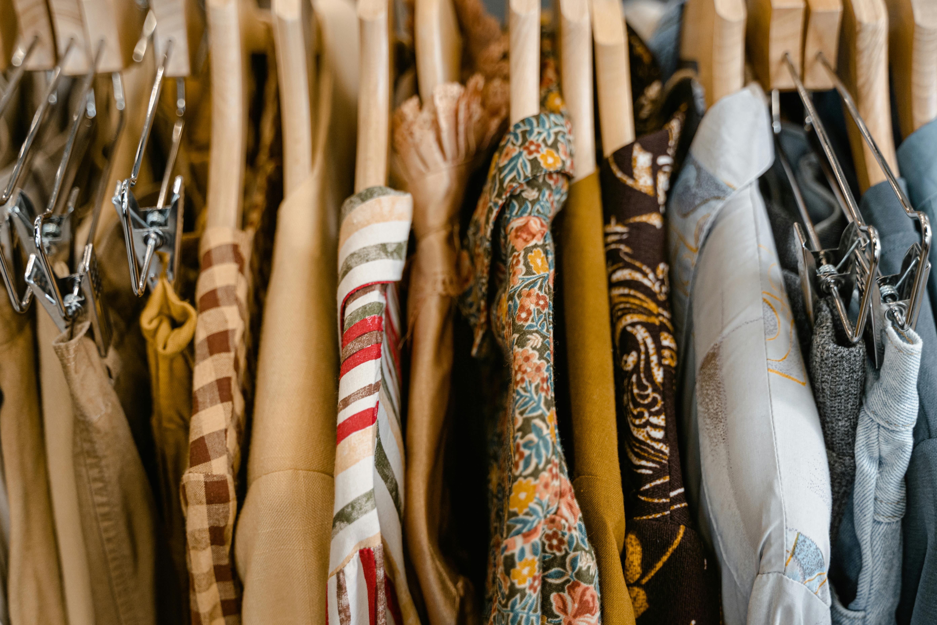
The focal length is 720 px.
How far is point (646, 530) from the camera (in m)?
0.248
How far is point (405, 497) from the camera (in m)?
0.265
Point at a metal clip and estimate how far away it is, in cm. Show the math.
Location: (853, 245)
Edges: (785, 53), (858, 337)
Size in pixels = sqrt((858 - 785)^2 + (337 - 53)^2) = 293 px
Real size: about 10.6 cm
Depth = focal length * real size / size in pixels = 720 * 10.6 / 293 = 26.0 cm
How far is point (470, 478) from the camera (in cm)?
33.1
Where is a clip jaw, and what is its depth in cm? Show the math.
Location: (151, 235)
Edges: (127, 179), (153, 288)
Size in pixels = sqrt((153 - 127)^2 + (288 - 179)^2) = 112 px
Real size: about 4.3 cm
Depth = focal length * real size / size in pixels = 720 * 4.3 / 112 = 27.6 cm
